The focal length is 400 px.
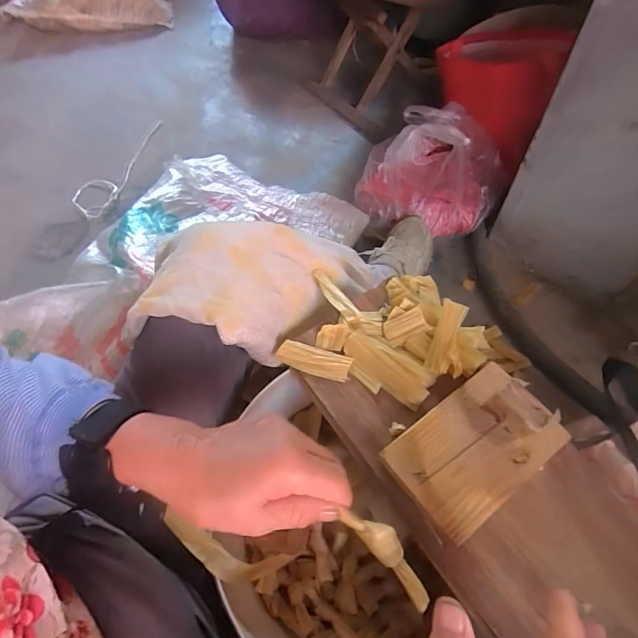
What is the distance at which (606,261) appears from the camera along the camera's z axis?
27.25 inches

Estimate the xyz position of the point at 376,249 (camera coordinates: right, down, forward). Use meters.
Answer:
(0.102, -0.123, 0.718)

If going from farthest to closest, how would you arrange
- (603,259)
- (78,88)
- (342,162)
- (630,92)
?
(78,88) > (342,162) > (603,259) > (630,92)

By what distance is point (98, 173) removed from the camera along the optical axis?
1.083 m

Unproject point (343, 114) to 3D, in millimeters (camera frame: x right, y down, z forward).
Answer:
(66, -558, 1102)

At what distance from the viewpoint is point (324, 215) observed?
2.650 feet

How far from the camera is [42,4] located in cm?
165.2

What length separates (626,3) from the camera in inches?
18.14

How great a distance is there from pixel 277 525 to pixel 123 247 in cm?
62.3

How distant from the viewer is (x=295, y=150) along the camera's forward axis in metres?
1.068

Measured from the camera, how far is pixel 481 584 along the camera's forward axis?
31.5 cm

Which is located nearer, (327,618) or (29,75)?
(327,618)

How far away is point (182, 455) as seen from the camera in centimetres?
25.9

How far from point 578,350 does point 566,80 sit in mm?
440

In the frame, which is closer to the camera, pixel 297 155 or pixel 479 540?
pixel 479 540

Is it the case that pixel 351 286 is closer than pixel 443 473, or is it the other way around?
pixel 443 473

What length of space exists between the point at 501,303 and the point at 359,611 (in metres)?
0.547

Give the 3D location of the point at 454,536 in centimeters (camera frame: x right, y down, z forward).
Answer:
(10.6, 17.0, 31.6)

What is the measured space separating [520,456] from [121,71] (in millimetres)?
1728

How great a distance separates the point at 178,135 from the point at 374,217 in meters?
0.682

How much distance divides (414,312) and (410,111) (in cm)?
68.5

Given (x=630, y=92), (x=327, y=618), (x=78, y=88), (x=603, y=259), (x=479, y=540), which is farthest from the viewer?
(x=78, y=88)

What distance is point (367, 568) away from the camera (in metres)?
0.433
